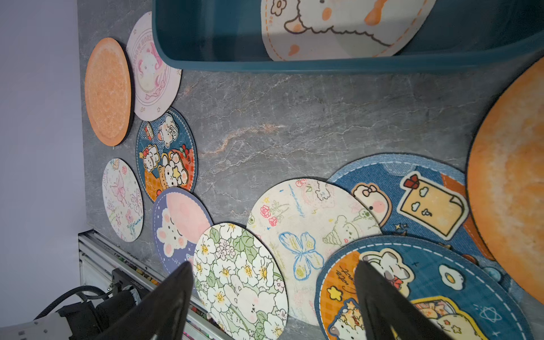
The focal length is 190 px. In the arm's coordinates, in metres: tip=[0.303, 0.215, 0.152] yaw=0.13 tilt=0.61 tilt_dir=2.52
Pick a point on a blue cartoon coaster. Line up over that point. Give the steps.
Blue cartoon coaster: pixel (167, 159)
Where the gripper would land: (328, 208)
Offset right in the image ~ -0.288 m
Offset up in the image ~ 0.046 m
Image right, in the arm's axes = (cos(yaw), sin(yaw)) = (cos(0.13), sin(0.13)) = (0.992, 0.130)
Image up, in the arm's axes = (-sin(yaw), cos(yaw)) = (-0.130, 0.992)
Move = offset right * image right + offset up * image up = -0.288 * (0.992, 0.130) + 0.046 * (-0.130, 0.992) = (-0.292, 0.008) m
Goal = tip + move = (0.303, 0.215) + (-0.292, 0.008) = (0.011, 0.223) m
Distance to move = sqrt((-0.292)**2 + 0.008**2) = 0.292 m
Lined up to begin with (within 0.02 m)? 0.292 >= 0.02, so no
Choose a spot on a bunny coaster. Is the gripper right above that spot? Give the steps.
Bunny coaster: pixel (306, 217)
Where the gripper would land: (328, 208)
Offset right in the image ~ -0.024 m
Offset up in the image ~ -0.014 m
Image right, in the arm's axes = (cos(yaw), sin(yaw)) = (cos(0.13), sin(0.13)) = (0.992, 0.130)
Image up, in the arm's axes = (-sin(yaw), cos(yaw)) = (-0.130, 0.992)
Move = offset right * image right + offset up * image up = -0.024 * (0.992, 0.130) + (-0.014) * (-0.130, 0.992) = (-0.022, -0.017) m
Goal = tip + move = (0.303, 0.215) + (-0.022, -0.017) = (0.281, 0.198) m
Distance to move = sqrt((-0.022)**2 + (-0.017)**2) = 0.028 m
Lined up (within 0.02 m)? 0.028 >= 0.02, so no
